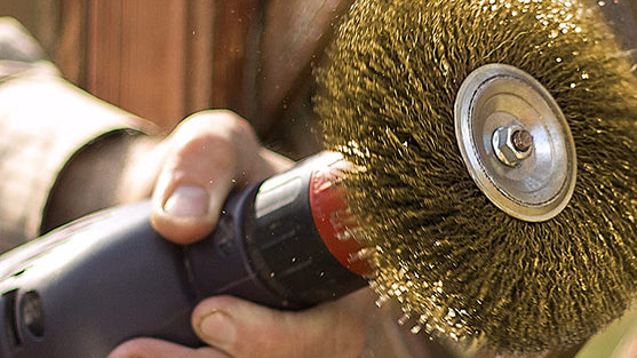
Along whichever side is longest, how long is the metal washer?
39 millimeters

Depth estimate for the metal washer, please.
424 millimeters

